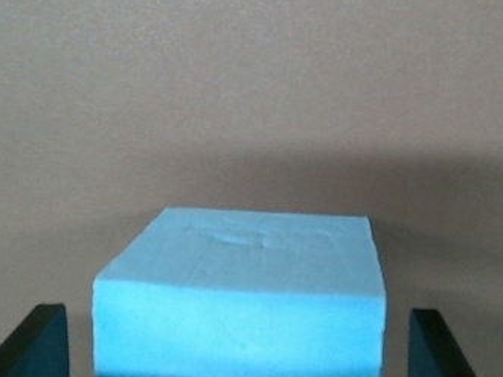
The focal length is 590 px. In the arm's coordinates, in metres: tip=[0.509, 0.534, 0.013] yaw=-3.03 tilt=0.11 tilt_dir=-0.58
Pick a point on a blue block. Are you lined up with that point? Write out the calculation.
Blue block: pixel (238, 309)
Spot straight below the gripper: (243, 321)
Error right in the picture ≈ 0.005 m
Error up in the picture ≈ 0.021 m
Picture right, in the arm's axes = (cos(yaw), sin(yaw)) = (cos(-3.03), sin(-3.03)) = (-0.994, -0.111)
Picture up, in the arm's axes = (-sin(yaw), cos(yaw)) = (0.111, -0.994)
Move = error right × picture right + error up × picture up = 0.005 × (-0.994, -0.111) + 0.021 × (0.111, -0.994) = (-0.003, -0.021) m
Target = tip + move = (0.509, 0.534) + (-0.003, -0.021) = (0.506, 0.513) m
Distance to move = √((-0.003)² + (-0.021)²) = 0.021 m
Lined up (within 0.02 m)? 0.021 ≥ 0.02, so no
